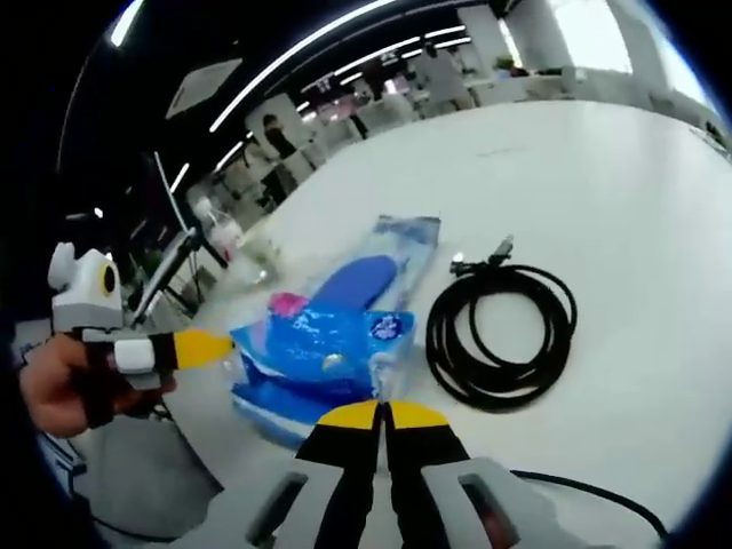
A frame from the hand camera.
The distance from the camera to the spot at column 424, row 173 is 15.8 in.
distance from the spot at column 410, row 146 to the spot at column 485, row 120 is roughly 9.9 in
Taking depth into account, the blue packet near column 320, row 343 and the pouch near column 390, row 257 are 4.9 in apart.
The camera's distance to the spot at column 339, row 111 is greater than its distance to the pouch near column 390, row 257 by 94.4 in.
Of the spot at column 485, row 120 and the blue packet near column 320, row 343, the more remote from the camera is the spot at column 485, row 120.
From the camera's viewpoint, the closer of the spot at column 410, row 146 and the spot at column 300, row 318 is the spot at column 300, row 318.
